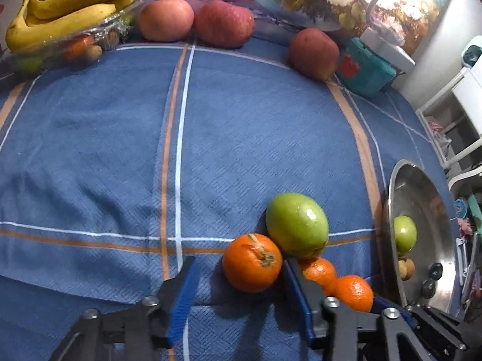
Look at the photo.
Hit the steel bowl @ (412, 195) sideways toward the nearest side edge of the frame. Which way is that, left or right? Answer in JSON. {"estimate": "right"}
Tapping the steel bowl @ (412, 195) on its right edge sends it which way, toward the centre or away from the centre of the image? Answer in JSON. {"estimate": "toward the centre"}
